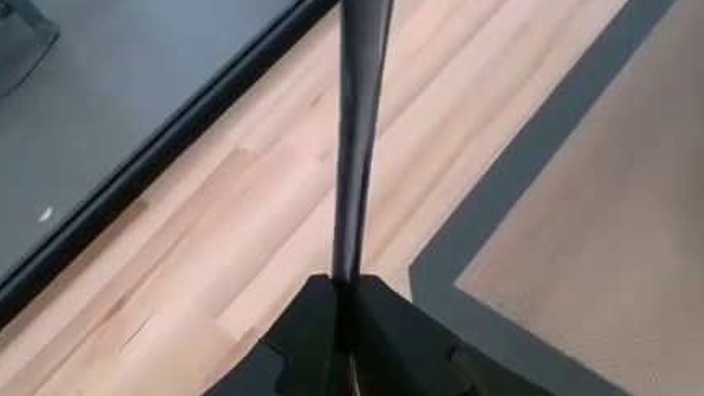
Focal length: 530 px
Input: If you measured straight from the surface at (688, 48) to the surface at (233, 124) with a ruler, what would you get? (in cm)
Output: 30.5 centimeters
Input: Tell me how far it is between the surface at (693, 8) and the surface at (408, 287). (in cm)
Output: 25.8 centimeters
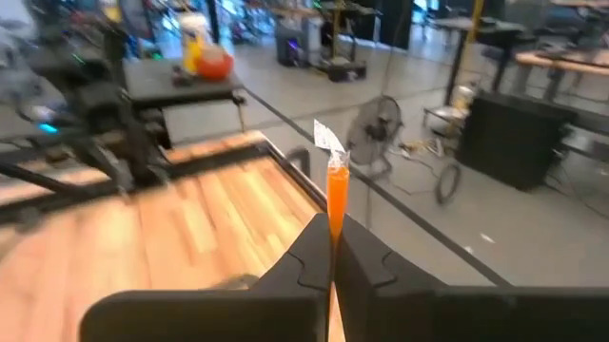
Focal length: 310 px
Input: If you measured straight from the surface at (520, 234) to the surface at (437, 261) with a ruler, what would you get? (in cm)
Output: 62.3 centimeters
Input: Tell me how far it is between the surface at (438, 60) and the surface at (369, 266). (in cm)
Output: 595.8 centimeters
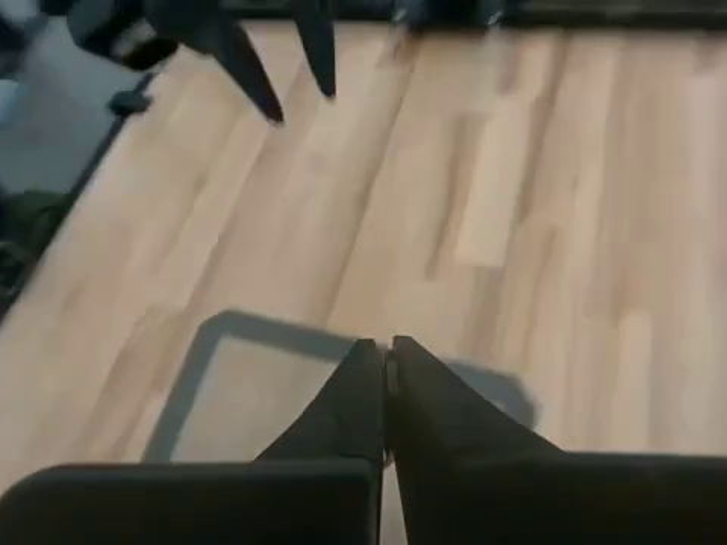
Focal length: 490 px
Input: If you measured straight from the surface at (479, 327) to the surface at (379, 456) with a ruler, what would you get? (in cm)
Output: 36.2 centimeters
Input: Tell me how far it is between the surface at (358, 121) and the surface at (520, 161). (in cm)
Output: 17.5 centimeters
